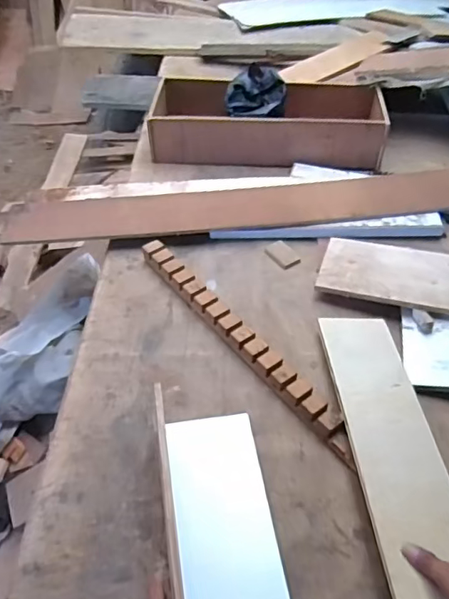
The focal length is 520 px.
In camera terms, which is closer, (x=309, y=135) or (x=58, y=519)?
(x=58, y=519)

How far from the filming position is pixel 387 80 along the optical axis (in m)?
1.280

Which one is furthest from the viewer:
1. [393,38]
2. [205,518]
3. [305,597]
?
[393,38]

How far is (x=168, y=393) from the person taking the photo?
0.825m

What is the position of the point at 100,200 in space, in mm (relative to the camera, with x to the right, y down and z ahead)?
(-270, -213, 1130)

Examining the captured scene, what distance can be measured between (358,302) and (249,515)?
0.445m

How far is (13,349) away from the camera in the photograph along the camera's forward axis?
1094 mm

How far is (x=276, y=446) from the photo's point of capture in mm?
760

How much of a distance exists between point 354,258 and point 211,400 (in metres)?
0.402

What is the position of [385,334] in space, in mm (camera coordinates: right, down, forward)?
(276, 60, 877)

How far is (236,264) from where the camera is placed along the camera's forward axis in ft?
3.388

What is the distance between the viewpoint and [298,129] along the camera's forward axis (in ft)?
3.974

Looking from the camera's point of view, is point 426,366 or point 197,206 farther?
point 197,206

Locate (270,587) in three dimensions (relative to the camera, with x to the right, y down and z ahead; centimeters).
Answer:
(5.7, 35.7, 62.3)

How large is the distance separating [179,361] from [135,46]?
1.228 m

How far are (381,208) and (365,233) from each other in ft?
0.306

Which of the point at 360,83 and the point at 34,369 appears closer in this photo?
the point at 34,369

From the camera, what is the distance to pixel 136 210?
1.109 m

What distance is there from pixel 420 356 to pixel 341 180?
0.498 meters

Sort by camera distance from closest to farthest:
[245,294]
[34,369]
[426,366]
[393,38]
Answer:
1. [426,366]
2. [245,294]
3. [34,369]
4. [393,38]

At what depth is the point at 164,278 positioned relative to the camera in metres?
0.987

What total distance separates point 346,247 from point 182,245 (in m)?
0.328

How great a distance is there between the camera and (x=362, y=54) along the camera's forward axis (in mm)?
1480
